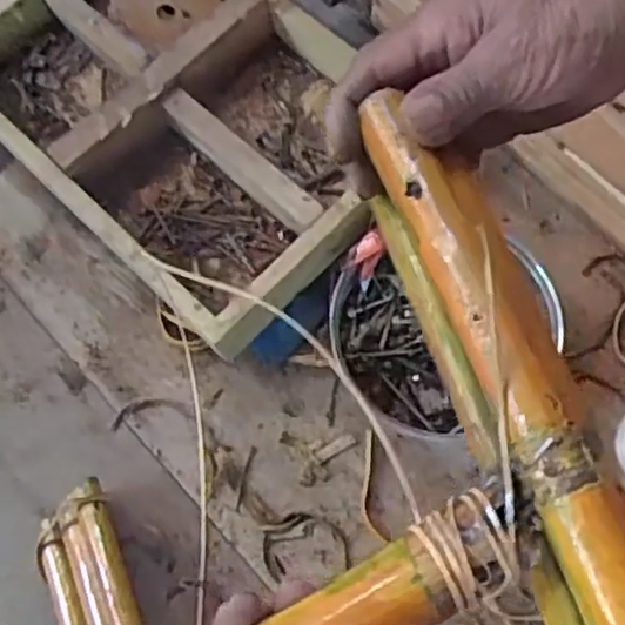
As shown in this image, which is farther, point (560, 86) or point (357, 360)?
point (357, 360)

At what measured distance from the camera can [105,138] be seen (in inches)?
23.93

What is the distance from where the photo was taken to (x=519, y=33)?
0.278 meters

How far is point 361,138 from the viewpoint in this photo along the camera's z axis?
295 millimetres

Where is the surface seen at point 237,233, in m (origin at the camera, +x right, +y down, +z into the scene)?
(-0.060, -0.064, 0.622)

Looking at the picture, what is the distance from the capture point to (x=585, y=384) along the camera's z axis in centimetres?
61.2

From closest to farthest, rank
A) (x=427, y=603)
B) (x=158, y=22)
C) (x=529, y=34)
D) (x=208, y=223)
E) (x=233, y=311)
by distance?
(x=427, y=603) < (x=529, y=34) < (x=233, y=311) < (x=208, y=223) < (x=158, y=22)

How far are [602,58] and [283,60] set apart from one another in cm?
43.1

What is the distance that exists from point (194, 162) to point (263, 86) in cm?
9.5

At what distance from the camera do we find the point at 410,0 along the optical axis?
1.906ft

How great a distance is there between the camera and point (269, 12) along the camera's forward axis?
64.7cm

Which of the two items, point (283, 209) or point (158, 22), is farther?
point (158, 22)

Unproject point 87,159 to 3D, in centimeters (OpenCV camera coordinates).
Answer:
(-17.7, -12.1, 61.0)

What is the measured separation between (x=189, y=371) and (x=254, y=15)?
30.0cm

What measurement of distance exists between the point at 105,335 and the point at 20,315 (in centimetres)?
7.5

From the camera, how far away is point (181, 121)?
2.065ft

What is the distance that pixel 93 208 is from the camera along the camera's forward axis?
59.8 centimetres

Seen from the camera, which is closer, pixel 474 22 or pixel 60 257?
pixel 474 22

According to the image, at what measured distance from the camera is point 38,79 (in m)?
0.692

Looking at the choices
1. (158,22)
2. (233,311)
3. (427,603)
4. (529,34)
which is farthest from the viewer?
(158,22)

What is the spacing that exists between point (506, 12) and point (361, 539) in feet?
1.395

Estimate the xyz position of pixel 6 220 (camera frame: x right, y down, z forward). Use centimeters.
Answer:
(-26.4, -8.0, 67.0)

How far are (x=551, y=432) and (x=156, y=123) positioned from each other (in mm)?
484
